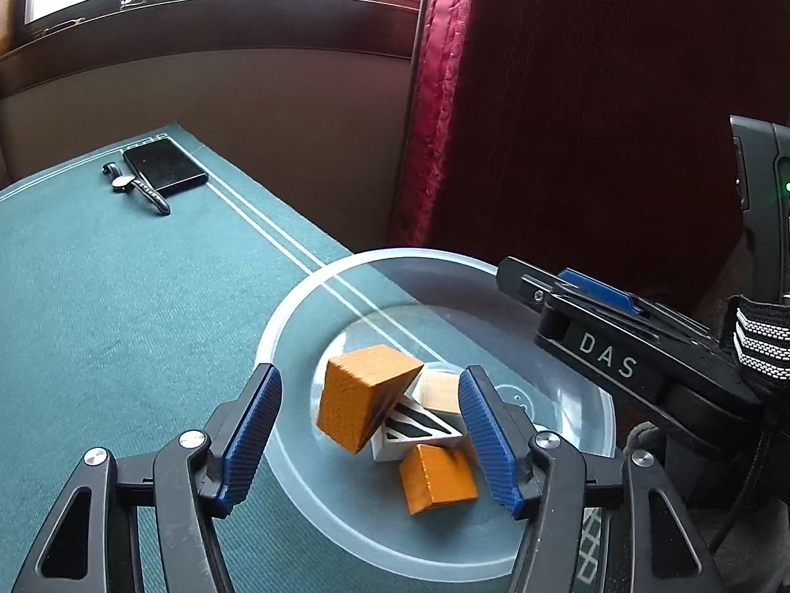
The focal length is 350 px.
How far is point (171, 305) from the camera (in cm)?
23.0
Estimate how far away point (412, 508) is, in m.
0.15
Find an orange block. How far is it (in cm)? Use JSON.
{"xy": [365, 381], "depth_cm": 13.5}
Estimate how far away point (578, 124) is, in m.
0.43
